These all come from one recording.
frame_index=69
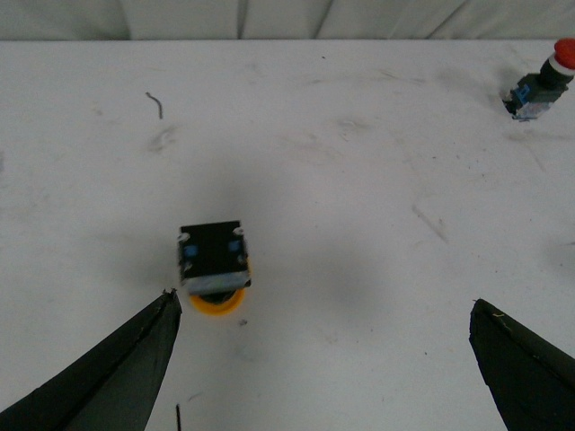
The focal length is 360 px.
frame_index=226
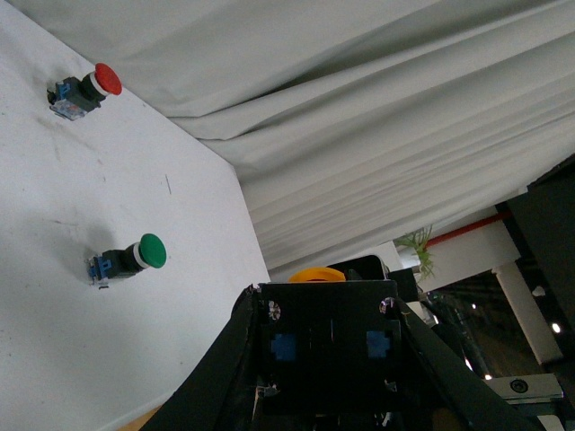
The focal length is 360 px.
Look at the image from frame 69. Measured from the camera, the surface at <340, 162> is 32.1 cm away.
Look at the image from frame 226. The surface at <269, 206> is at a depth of 110.1 cm.
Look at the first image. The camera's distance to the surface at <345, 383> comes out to 23.5 cm.
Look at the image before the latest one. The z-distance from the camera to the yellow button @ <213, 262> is 18.2 cm.
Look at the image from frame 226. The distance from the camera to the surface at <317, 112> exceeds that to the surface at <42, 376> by 48.1 cm.
